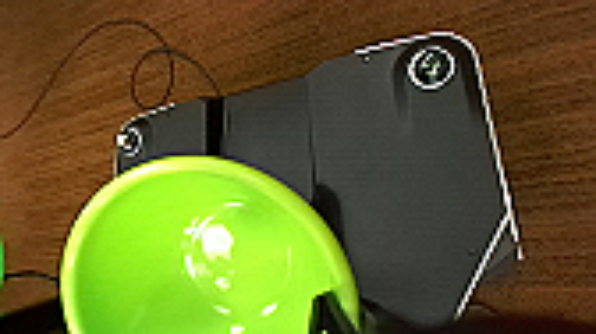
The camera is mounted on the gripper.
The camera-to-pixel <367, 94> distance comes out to 442 mm.
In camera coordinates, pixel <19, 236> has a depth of 1125 mm.
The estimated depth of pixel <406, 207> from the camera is 401 mm.
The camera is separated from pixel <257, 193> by 166 mm.
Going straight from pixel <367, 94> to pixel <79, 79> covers 974 mm.
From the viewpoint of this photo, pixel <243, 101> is 615 mm away.
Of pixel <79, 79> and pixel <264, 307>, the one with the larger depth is pixel <79, 79>.
